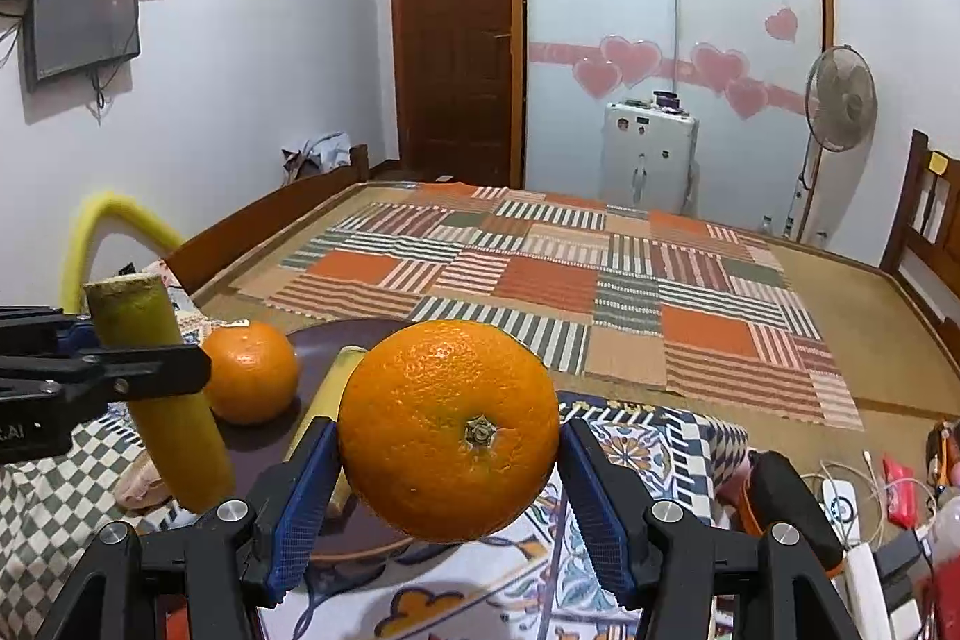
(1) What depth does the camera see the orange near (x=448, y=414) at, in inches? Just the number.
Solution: 3.8
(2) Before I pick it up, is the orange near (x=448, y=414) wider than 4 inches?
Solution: no
